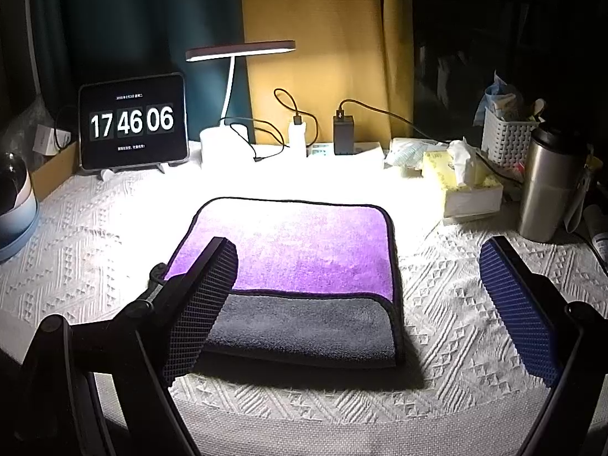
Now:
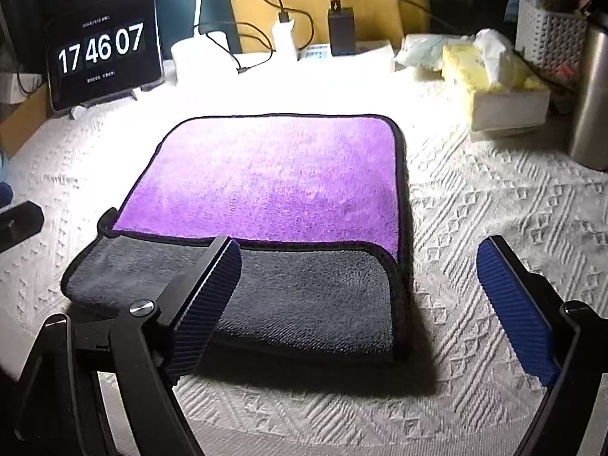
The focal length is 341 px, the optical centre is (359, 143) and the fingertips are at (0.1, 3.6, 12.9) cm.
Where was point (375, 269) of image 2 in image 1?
[378, 310]
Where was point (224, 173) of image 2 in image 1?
[257, 243]
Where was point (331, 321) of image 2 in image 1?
[352, 341]
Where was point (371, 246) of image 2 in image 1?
[374, 295]
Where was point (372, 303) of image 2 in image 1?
[378, 330]
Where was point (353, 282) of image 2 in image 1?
[364, 318]
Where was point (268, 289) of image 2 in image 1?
[304, 323]
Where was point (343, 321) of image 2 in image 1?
[360, 340]
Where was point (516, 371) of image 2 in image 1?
[479, 373]
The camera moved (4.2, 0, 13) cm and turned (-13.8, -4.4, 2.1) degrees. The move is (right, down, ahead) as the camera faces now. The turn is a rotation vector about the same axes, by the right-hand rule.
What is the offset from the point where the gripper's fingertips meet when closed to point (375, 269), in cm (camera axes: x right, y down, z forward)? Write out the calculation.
In image 1: (378, 310)
Lens distortion: too large to triangulate
Depth by eye ≈ 24.4 cm
Right of the camera ≈ 1.2 cm
Down from the camera ≈ 9.5 cm
Offset = (right, down, depth) − fingertips = (1.2, 9.5, 24.4) − (0.1, 3.6, 12.9) = (1.1, 5.9, 11.5) cm
Between the fingers? no
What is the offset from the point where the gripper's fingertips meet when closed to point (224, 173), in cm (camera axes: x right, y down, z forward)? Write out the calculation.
In image 1: (257, 243)
Lens distortion: small
Corrected for the turn = (257, 243) rotated by (13.8, 4.4, -2.1) degrees = (291, 160)
Shift in x = 291 − 224 = 67 px
Pixels from centre = 291 − 359 = -68 px
Depth = (focal length × move right − pixels from centre × move ahead) ÷ shift = (341 × 4.2 − (-68) × 13) ÷ 67 = (1432.2 − (-884)) ÷ 67 = 2316.2 ÷ 67 = 34.6 cm
Right of the camera ≈ -14.4 cm
Down from the camera ≈ 3.2 cm
Offset = (right, down, depth) − fingertips = (-14.4, 3.2, 34.6) − (0.1, 3.6, 12.9) = (-14.5, -0.4, 21.7) cm
Between the fingers? no
